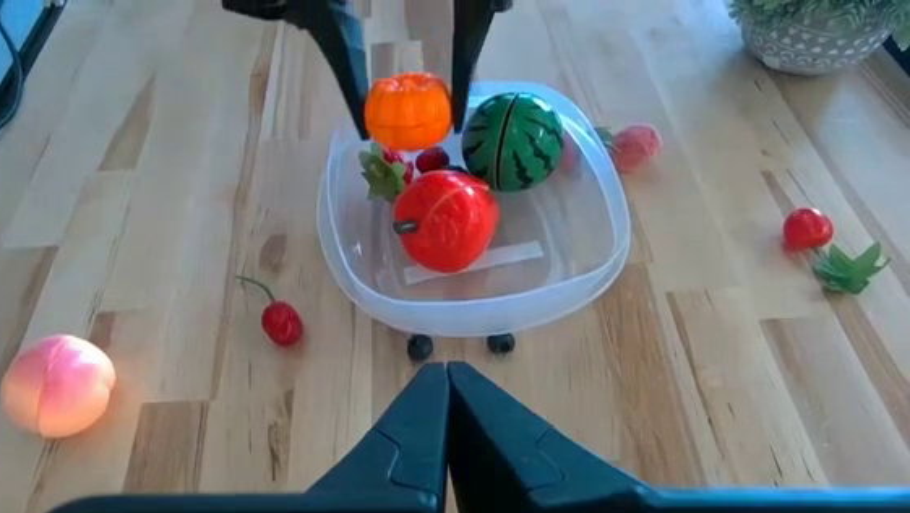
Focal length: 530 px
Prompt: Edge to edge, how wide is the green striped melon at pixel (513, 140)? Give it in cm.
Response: It's about 6.3 centimeters across.

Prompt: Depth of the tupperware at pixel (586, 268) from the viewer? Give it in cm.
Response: I'd say 32.9 centimeters.

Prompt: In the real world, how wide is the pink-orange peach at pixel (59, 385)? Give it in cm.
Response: 5.2 centimeters wide.

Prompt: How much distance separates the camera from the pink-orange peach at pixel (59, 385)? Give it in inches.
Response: 10.6 inches.

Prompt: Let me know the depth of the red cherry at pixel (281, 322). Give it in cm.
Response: Roughly 30.5 centimeters from the viewpoint.

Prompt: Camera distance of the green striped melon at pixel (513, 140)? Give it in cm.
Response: I'd estimate 32.9 centimeters.

